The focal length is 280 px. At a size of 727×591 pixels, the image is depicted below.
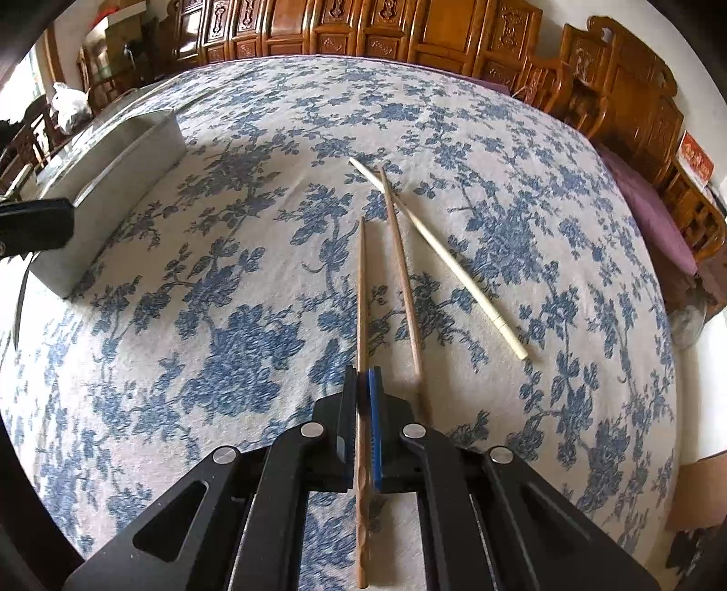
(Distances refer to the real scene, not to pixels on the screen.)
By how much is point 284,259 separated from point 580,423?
0.675 ft

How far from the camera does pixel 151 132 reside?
0.161 m

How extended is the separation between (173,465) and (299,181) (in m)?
0.204

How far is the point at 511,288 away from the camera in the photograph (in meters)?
0.159

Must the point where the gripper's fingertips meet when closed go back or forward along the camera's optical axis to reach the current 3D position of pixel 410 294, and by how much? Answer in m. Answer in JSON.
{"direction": "forward", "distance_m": 0.021}

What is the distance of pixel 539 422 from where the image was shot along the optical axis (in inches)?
4.73

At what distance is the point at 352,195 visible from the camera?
18.9 centimetres

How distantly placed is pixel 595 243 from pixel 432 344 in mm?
209

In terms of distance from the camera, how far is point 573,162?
27.1cm

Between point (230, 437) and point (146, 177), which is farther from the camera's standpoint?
point (146, 177)

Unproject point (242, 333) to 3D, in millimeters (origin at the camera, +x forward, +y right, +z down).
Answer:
(136, -62, 14)

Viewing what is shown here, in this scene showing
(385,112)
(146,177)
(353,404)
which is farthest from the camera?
(385,112)

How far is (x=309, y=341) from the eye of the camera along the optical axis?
0.137 metres

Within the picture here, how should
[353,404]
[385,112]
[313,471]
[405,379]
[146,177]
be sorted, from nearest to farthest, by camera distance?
1. [313,471]
2. [353,404]
3. [405,379]
4. [146,177]
5. [385,112]

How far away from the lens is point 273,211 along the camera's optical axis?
0.178 metres

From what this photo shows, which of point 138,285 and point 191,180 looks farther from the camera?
point 191,180

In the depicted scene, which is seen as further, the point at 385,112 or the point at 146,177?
the point at 385,112

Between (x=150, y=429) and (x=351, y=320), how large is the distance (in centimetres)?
12.7

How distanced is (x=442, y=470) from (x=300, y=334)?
9.7cm

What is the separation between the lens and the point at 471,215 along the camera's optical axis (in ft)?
0.614

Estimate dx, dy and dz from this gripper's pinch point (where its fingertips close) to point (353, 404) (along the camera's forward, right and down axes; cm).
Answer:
(-3.5, -0.4, -0.2)

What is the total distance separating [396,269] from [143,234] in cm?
19.7

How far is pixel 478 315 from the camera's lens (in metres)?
0.149

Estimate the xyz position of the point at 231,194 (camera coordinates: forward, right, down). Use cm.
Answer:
(18.6, -10.1, -8.6)

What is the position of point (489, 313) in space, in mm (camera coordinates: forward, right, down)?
(148, 72, 4)

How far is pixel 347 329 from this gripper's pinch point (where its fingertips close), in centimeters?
2.9

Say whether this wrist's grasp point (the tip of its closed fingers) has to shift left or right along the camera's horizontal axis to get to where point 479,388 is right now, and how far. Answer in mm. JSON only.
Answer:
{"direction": "right", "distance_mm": 58}
